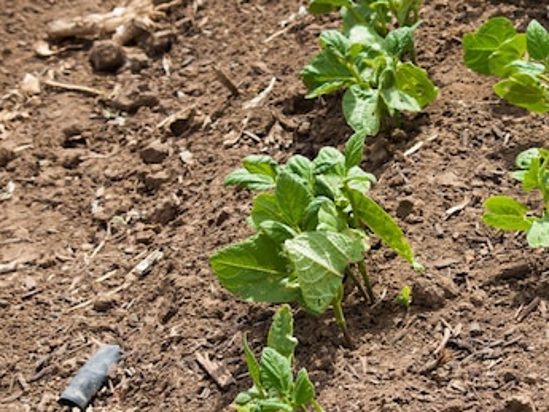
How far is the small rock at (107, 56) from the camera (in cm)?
500.0
